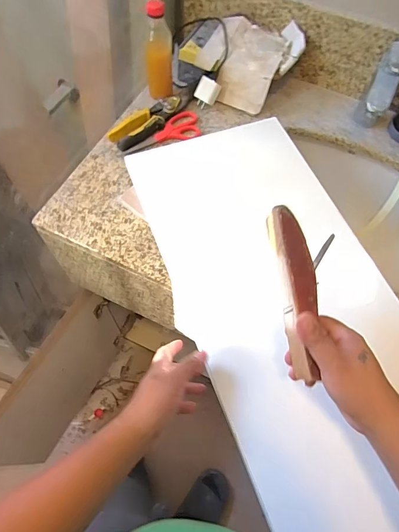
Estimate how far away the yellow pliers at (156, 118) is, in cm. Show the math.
Opposite edges: (111, 141), (194, 88)
Real span across the line of sight ≈ 19.9 cm
Span in the image = sqrt((194 - 111)^2 + (141 - 88)^2) = 98 px
Focal length ≈ 350 px
Depth = focal length * real span / span in the image = 350 * 19.9 / 98 = 71.1 cm
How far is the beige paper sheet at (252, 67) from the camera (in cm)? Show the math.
Opposite edges: (264, 29), (231, 107)
Real span across the line of sight ≈ 17.9 cm
Span in the image = sqrt((264 - 231)^2 + (107 - 29)^2) = 85 px
Depth = focal length * real span / span in the image = 350 * 17.9 / 85 = 73.7 cm
